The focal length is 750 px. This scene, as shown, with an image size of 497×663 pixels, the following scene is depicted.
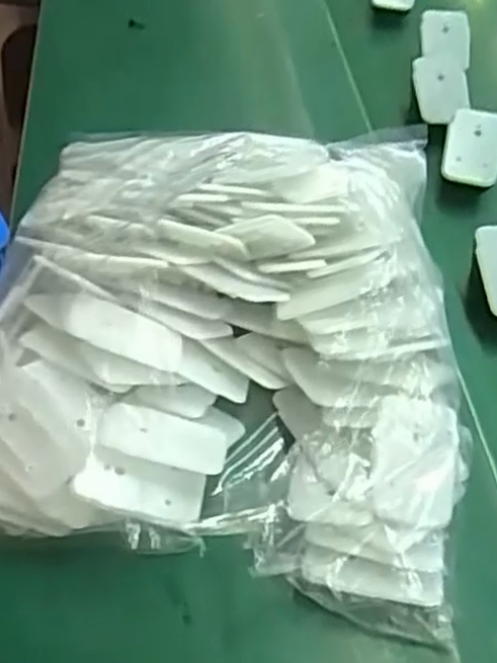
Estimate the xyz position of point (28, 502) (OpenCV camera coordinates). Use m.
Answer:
(-0.113, 0.088, 0.377)

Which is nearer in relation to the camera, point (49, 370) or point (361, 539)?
point (361, 539)

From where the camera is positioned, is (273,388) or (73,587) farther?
(273,388)

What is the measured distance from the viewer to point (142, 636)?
1.211 ft

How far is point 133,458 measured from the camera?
0.388 m

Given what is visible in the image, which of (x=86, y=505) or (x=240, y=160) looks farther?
(x=240, y=160)

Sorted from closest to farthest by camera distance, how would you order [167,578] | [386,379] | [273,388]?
[167,578] < [386,379] < [273,388]

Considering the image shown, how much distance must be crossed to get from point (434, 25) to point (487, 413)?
373mm

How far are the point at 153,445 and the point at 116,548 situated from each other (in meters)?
0.056

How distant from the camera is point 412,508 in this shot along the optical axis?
1.224 ft

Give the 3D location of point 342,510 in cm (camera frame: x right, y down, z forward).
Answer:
(4.7, 9.0, 37.3)

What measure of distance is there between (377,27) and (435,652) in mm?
611

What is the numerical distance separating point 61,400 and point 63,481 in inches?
1.87

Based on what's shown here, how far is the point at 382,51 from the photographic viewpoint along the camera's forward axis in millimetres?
790

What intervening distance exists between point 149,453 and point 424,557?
0.486 feet

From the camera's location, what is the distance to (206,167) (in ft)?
1.553

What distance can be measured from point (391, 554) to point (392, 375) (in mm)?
96

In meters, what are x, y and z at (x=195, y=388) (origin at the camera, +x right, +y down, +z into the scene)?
(-0.031, 0.033, 0.439)

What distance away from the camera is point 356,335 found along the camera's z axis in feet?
1.379

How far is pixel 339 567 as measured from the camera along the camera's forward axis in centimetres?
36.4

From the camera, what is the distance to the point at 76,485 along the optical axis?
0.379 meters

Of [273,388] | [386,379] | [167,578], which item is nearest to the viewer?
[167,578]

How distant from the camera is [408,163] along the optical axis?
0.529 metres
